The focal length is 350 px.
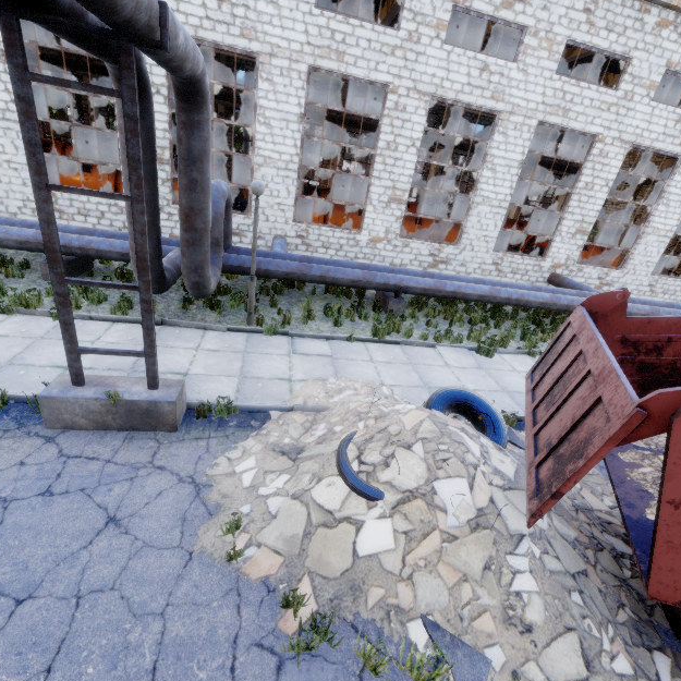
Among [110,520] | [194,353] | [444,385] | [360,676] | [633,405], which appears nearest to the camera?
[633,405]

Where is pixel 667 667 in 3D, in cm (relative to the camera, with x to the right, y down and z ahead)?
(330, 330, 355)

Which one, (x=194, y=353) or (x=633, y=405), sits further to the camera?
(x=194, y=353)

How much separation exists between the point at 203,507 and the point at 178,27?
5.73 metres

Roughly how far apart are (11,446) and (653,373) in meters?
8.74

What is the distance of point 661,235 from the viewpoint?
1674 cm

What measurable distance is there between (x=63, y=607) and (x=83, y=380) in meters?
2.85

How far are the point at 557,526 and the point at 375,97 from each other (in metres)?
32.0

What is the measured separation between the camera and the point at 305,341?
28.6ft

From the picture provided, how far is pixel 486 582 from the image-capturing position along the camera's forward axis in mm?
3639

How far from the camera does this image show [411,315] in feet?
37.6

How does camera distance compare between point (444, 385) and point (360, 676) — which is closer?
point (360, 676)

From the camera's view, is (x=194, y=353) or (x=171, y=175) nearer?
(x=194, y=353)

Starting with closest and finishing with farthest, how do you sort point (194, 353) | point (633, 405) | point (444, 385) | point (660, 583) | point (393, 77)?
point (633, 405) < point (660, 583) < point (194, 353) < point (444, 385) < point (393, 77)

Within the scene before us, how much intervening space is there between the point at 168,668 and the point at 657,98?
3287 centimetres

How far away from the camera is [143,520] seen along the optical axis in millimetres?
4046

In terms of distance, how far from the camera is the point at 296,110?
12223 mm

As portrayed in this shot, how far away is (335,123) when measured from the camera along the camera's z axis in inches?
1081

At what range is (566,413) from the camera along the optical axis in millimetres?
3557

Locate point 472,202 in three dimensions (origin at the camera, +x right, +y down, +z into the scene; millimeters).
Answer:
(5584, -5856, 14766)

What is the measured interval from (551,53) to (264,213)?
12.0 meters

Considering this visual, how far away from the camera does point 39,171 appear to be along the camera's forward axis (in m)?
3.79

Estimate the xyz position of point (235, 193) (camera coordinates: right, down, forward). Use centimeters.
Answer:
(-572, -804, 1902)
